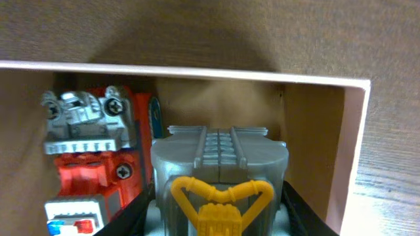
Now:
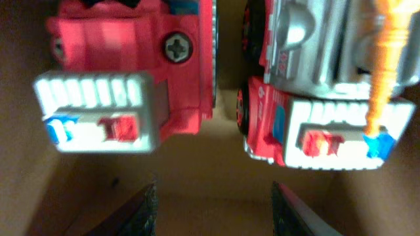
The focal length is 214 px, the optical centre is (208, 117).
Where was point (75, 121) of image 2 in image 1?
[63, 223]
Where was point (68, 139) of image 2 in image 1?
[58, 233]
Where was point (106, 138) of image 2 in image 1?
[77, 233]
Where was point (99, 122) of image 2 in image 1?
[74, 224]
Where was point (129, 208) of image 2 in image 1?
on the gripper
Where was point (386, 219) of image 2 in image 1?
out of view
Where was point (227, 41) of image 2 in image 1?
hidden
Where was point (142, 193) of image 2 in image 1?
on the gripper
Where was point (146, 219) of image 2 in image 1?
on the gripper
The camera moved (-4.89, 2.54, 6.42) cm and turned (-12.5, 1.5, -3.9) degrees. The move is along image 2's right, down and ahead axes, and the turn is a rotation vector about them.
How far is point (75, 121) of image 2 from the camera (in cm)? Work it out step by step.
Same point in image 1: (63, 223)
Lens distortion: small
Corrected for the turn = (63, 223) rotated by (12.5, -1.5, 3.9) degrees = (61, 162)
Parallax in y = 162 − 121 = 41 px
Pixels from centre = 162 − 117 = 45 px
Depth = (focal length × move down − pixels from centre × move ahead) ÷ parallax = (214 × 2.54 − 45 × 6.42) ÷ 41 = (543.56 − 288.9) ÷ 41 = 254.66 ÷ 41 = 6.2 cm
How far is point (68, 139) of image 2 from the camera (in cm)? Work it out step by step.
Same point in image 1: (58, 233)
Lens distortion: small
Corrected for the turn = (58, 233) rotated by (12.5, -1.5, 3.9) degrees = (57, 170)
Parallax in y = 170 − 139 = 31 px
Pixels from centre = 170 − 117 = 53 px
Depth = (focal length × move down − pixels from centre × move ahead) ÷ parallax = (214 × 2.54 − 53 × 6.42) ÷ 31 = (543.56 − 340.26) ÷ 31 = 203.3 ÷ 31 = 6.6 cm
